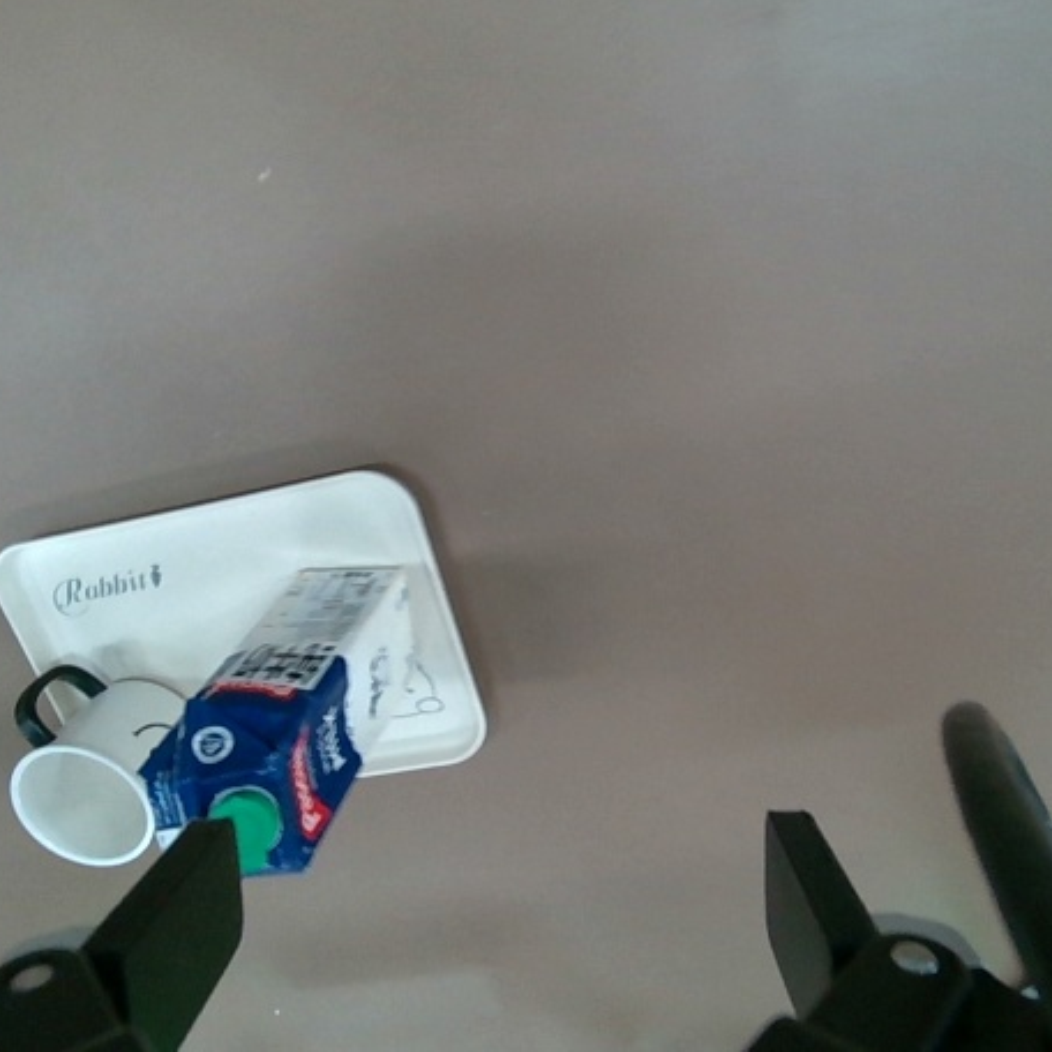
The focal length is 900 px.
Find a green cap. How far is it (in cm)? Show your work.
Position in the image: (261, 803)
Opposite edges: (231, 791), (269, 855)
Apparent span = sqrt((269 - 231)^2 + (855 - 791)^2) = 74 px
Real span ≈ 3.5 cm
Distance = focal length * real span / apparent span = 900 * 3.5 / 74 = 42.6 cm
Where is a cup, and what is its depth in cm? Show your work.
Position in the image: (81, 803)
Opposite edges: (62, 856), (105, 684)
Apparent span = sqrt((105 - 62)^2 + (856 - 684)^2) = 177 px
Real span ≈ 11.2 cm
Distance = focal length * real span / apparent span = 900 * 11.2 / 177 = 56.9 cm
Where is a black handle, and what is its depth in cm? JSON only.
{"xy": [65, 672], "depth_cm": 59.6}
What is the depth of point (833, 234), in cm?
48.1
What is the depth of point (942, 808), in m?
0.616
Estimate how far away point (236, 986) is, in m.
0.755
